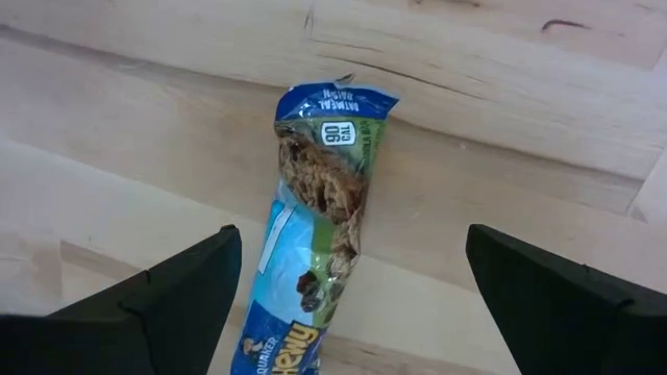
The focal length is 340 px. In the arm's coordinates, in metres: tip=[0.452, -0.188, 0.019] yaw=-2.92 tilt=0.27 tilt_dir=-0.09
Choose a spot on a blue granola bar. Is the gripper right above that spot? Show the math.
Blue granola bar: pixel (317, 240)
Spot straight below the gripper: (374, 217)
Offset right in the picture: about -0.017 m
Offset up in the picture: about -0.003 m
Picture right, in the arm's axes = (cos(yaw), sin(yaw)) = (cos(-2.92), sin(-2.92)) = (-0.976, -0.220)
Picture up, in the arm's axes = (-sin(yaw), cos(yaw)) = (0.220, -0.976)
Move = offset right * picture right + offset up * picture up = -0.017 * (-0.976, -0.220) + (-0.003) * (0.220, -0.976) = (0.016, 0.007) m
Goal = tip + move = (0.452, -0.188) + (0.016, 0.007) = (0.468, -0.181) m
Distance to move = sqrt(0.016^2 + 0.007^2) = 0.017 m
Lined up (within 0.02 m)? 0.017 < 0.02, so yes
